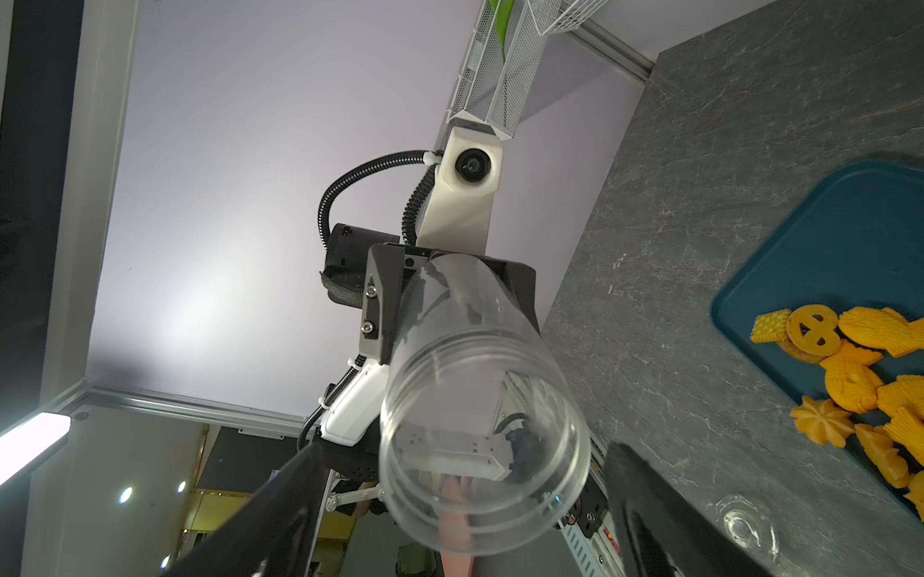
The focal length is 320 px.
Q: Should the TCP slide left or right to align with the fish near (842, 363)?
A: Right
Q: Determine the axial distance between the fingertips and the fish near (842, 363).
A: About 18.4 cm
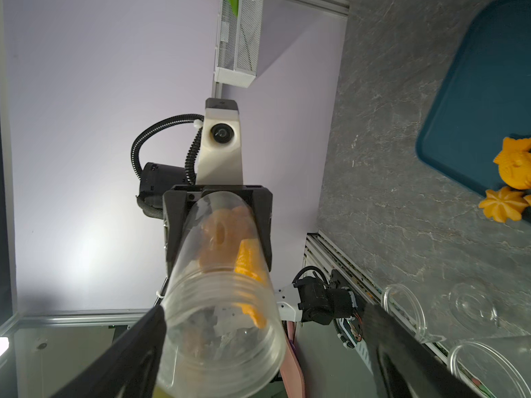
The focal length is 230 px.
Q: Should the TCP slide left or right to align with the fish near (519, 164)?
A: Right
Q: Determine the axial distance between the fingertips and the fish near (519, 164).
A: About 18.8 cm
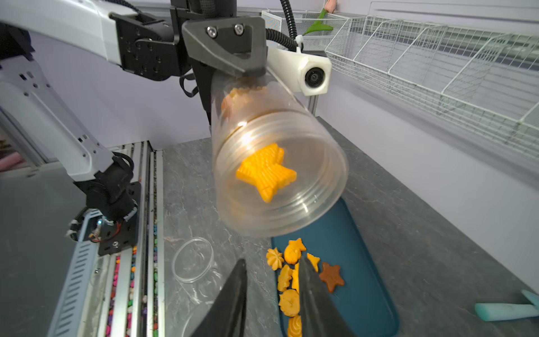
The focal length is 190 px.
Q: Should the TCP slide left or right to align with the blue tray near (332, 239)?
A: Right
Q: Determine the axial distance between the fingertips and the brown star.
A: About 18.4 cm
